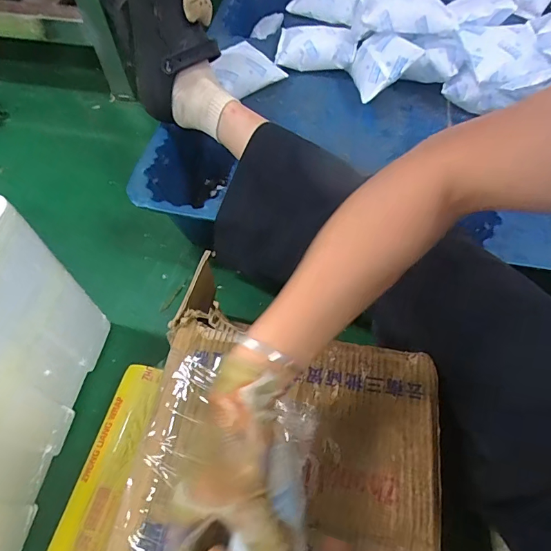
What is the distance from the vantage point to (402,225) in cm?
27.6

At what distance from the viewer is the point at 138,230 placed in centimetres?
77.9

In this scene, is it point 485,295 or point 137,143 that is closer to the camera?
point 485,295

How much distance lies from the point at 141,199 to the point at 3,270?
0.822 feet

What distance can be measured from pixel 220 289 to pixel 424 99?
0.515 metres

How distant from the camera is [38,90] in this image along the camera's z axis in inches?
38.55

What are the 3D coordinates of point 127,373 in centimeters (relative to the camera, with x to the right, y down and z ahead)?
(-19.9, 13.2, 54.5)

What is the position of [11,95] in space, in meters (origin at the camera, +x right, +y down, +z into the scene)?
(-0.623, -0.424, 0.975)

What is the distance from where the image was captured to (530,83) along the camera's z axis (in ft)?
2.032

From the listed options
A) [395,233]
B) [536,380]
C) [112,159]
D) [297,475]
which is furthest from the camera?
[112,159]

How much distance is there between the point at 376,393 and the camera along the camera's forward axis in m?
0.395

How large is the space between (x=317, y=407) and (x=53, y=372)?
34.9 centimetres

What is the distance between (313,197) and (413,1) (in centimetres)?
43.9

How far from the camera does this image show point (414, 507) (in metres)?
0.343

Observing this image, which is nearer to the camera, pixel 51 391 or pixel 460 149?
pixel 460 149

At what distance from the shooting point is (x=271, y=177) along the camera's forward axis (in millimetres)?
565

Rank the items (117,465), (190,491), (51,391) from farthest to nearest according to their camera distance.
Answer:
(51,391) > (117,465) > (190,491)

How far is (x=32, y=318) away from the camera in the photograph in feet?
1.529

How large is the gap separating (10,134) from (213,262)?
1.970ft

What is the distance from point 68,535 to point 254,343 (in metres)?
0.374

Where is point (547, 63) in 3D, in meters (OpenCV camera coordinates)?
(0.433, -0.337, 0.637)

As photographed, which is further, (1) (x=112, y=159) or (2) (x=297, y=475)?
(1) (x=112, y=159)

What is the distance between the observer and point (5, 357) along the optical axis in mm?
434
